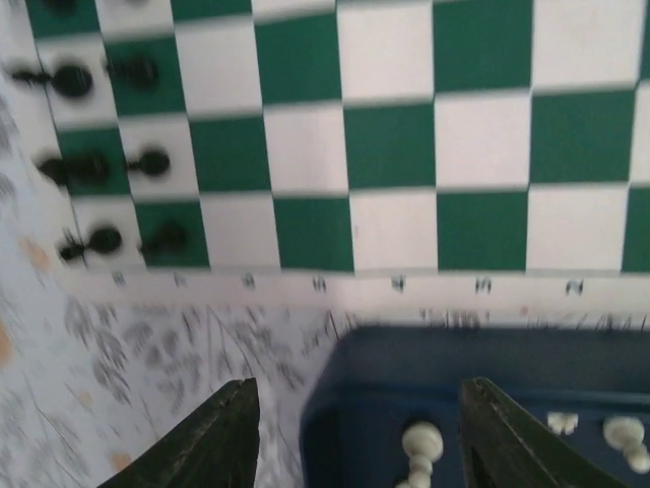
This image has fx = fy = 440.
Measured from the camera, the closer of pixel (139, 158) and pixel (473, 195) is pixel (473, 195).
The z-distance from the camera to the board seen at (388, 142) is 18.4 centimetres.
In this image, the depth of the tray seen at (546, 356) is roughly 16.6 centimetres.
The distance between the lens and pixel (231, 180) is 20.7 centimetres.
The camera's distance to pixel (625, 25) comes out to 15.1 centimetres.
The depth of pixel (477, 99) is 17.0 centimetres.
The distance between the lens and pixel (317, 107) is 18.8 centimetres.
Judging by eye, pixel (394, 151) is 18.4 centimetres from the camera.
